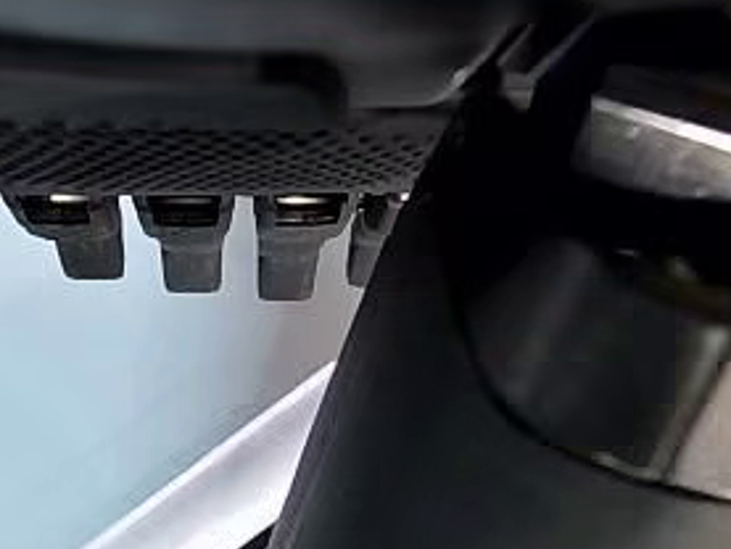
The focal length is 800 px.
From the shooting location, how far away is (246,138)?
0.244 ft

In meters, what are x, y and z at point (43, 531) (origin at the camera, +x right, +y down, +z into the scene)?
(-0.098, 0.078, 0.226)

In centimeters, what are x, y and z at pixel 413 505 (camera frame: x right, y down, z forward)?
(0.4, 1.8, 6.2)

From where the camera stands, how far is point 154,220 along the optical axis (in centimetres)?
14.0

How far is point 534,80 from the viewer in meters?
0.056

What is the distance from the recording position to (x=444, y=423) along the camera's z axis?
0.194ft

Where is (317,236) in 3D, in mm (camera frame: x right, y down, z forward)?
(-8, -6, 139)

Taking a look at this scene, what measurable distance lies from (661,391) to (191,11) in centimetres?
3.8

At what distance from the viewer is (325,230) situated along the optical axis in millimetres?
136

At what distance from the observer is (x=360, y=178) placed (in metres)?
0.089

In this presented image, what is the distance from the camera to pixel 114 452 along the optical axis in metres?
0.236

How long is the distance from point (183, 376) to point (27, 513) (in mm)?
66

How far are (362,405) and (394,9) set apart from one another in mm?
30

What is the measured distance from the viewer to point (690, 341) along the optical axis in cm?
5.2

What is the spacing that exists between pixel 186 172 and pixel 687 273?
0.178 ft

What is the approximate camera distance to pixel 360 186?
0.094 metres
